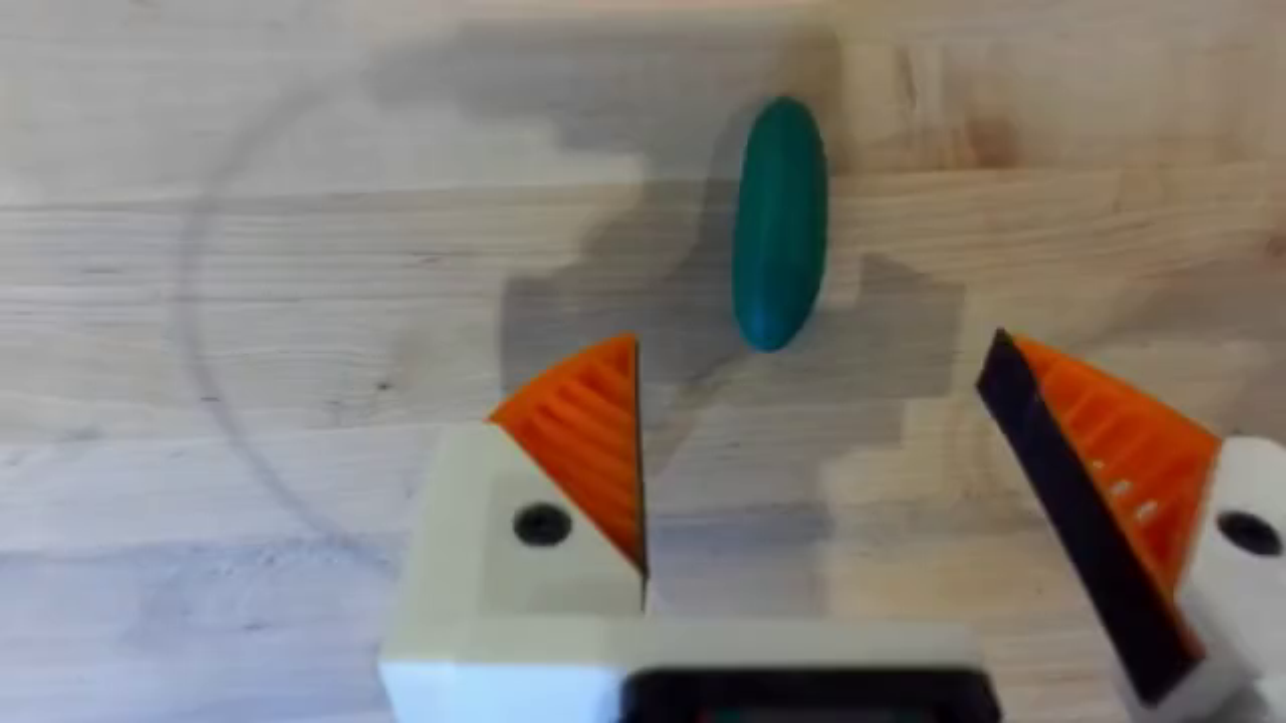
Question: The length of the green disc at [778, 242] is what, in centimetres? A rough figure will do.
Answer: 8 cm, roughly.

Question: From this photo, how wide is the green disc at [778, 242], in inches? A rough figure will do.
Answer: I'd put it at 1 in.

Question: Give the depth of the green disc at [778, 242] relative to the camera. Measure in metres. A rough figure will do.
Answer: Approximately 0.22 m.

